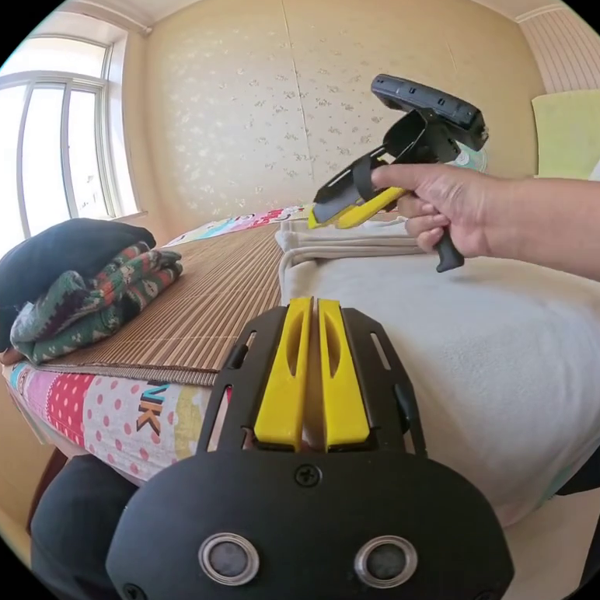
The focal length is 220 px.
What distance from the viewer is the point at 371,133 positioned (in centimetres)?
128.0

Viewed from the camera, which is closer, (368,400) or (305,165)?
(368,400)

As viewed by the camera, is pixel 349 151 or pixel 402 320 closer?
pixel 402 320

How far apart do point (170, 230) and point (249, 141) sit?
3.523 ft

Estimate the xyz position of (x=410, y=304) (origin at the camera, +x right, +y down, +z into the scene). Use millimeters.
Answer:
(100, 4, 183)

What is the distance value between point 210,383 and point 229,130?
75.84 inches

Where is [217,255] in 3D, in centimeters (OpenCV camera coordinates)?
(-22.3, -11.9, 56.2)

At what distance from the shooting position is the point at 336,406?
68 mm

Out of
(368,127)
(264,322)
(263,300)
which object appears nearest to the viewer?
(264,322)

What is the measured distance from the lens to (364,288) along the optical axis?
22.6cm

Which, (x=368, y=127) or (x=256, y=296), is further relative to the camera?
(x=368, y=127)

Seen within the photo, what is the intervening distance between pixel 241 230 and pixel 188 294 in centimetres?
70.1

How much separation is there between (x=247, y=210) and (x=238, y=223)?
473 mm

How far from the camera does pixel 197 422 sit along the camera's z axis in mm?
122

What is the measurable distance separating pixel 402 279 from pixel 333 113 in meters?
1.683

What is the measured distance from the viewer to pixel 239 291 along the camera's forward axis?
284 mm

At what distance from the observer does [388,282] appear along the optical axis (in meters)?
0.229

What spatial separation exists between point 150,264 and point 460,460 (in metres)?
0.446

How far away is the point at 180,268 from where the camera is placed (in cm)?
46.0

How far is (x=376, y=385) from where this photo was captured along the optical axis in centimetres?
7.3

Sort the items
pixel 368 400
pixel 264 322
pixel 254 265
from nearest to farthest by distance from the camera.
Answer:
pixel 368 400 → pixel 264 322 → pixel 254 265

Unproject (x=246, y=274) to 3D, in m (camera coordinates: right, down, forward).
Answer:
(-0.085, -0.040, 0.342)

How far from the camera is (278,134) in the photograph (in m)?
1.367
